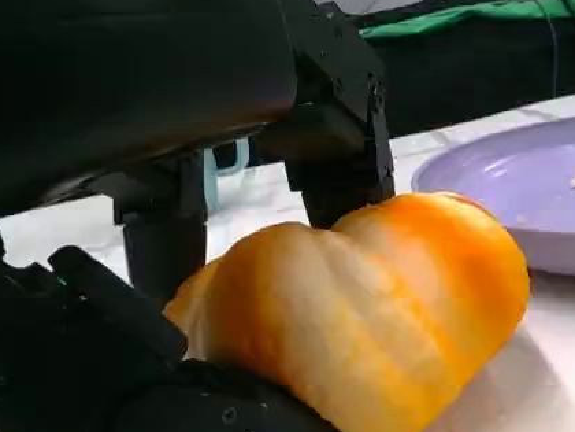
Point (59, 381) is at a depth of 8.0 cm.
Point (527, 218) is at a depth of 24.7 cm.
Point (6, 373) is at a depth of 7.6 cm.
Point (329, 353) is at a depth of 10.5 cm.
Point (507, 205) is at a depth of 26.5 cm.
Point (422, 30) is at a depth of 78.7 cm.
